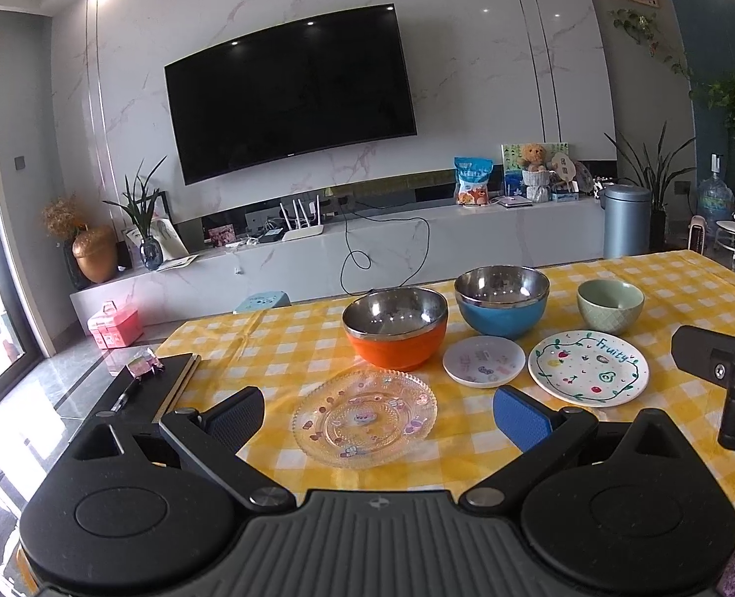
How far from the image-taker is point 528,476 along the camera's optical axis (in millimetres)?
64

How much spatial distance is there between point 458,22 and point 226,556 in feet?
6.534

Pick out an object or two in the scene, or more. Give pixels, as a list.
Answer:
- orange bowl (394, 333)

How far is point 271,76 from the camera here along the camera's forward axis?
1453 millimetres

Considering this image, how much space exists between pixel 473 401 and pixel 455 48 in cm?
174.4

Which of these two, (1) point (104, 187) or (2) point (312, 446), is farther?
(1) point (104, 187)

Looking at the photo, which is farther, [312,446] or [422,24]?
[422,24]

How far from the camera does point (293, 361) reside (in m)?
0.495

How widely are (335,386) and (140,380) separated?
0.296 meters

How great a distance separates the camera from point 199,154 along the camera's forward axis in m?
1.601

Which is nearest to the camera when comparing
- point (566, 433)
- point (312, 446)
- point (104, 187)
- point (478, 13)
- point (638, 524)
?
point (638, 524)

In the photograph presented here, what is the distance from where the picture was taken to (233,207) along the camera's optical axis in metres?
1.810

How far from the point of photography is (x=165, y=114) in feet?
5.208

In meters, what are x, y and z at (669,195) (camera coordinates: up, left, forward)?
(0.657, -1.901, 1.674)

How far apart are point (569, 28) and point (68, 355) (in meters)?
3.416

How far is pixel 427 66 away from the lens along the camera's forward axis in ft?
4.914

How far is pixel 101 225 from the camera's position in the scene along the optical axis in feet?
5.983

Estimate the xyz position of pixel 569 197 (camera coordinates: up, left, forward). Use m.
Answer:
(0.501, -0.990, 1.570)
